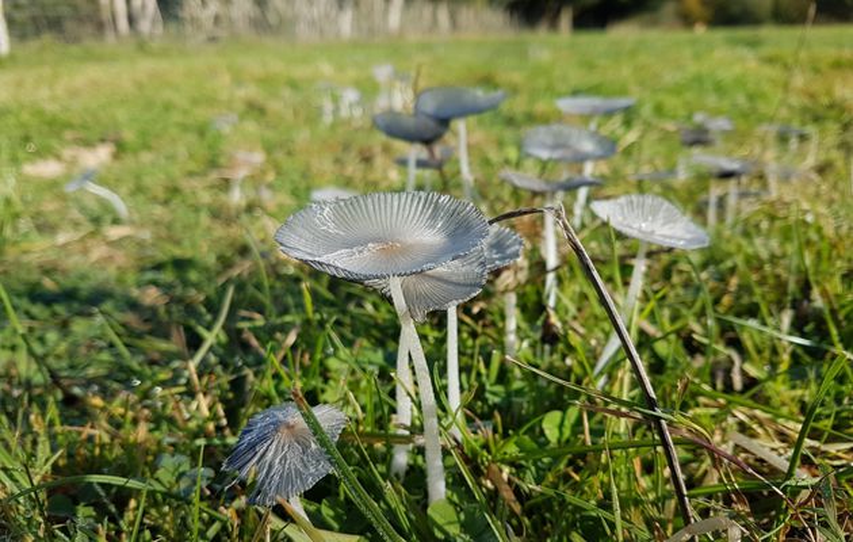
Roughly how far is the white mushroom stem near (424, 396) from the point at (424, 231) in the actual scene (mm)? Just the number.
38
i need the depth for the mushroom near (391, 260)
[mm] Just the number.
191
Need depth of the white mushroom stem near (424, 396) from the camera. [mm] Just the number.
207
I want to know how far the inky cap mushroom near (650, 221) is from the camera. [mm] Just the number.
268
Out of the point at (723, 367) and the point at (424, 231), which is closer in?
point at (424, 231)
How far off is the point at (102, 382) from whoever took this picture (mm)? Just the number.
328
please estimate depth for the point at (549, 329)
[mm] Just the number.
309
